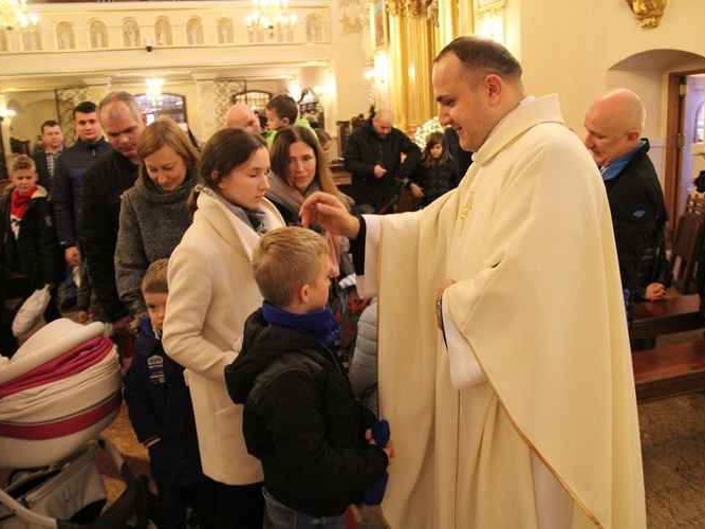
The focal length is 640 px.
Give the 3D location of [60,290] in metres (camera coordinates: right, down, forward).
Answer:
(-1.79, 0.16, 3.92)

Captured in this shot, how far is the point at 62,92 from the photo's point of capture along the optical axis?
1734 centimetres

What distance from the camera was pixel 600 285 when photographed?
1.60 m

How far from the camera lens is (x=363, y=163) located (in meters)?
5.62

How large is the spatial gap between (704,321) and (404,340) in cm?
239

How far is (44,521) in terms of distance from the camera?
6.44 feet

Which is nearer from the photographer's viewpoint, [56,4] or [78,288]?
[78,288]

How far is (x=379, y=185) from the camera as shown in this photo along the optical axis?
573 centimetres

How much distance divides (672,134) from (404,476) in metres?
6.79

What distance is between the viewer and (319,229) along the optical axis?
2614 mm

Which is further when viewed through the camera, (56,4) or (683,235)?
(56,4)

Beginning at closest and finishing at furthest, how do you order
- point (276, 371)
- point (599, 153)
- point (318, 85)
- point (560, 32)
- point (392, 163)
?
point (276, 371) → point (599, 153) → point (392, 163) → point (560, 32) → point (318, 85)

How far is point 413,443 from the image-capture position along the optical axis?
200 centimetres

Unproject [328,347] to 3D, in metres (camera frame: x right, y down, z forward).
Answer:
(-0.06, 0.22, 1.68)

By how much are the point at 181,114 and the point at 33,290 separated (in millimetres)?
16193

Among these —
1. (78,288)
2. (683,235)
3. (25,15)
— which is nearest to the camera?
(78,288)

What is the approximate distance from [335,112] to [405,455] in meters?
15.1

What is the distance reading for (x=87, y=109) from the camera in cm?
341

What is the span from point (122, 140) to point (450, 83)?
1621mm

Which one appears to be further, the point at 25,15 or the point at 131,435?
the point at 25,15

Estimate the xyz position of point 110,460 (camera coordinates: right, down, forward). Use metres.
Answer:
(-1.24, 1.00, 3.27)

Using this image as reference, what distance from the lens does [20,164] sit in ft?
13.5

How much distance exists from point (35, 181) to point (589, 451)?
376 centimetres
